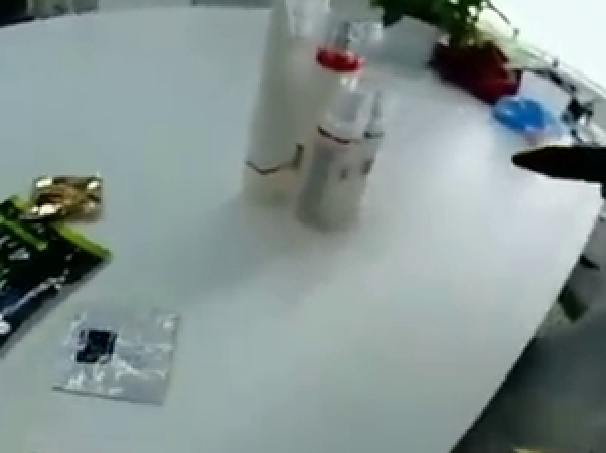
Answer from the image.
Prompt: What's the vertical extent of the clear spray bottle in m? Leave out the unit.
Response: 0.114

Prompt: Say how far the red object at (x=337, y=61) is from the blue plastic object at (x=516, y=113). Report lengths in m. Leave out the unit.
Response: 0.636

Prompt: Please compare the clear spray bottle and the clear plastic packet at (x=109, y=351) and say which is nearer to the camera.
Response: clear plastic packet

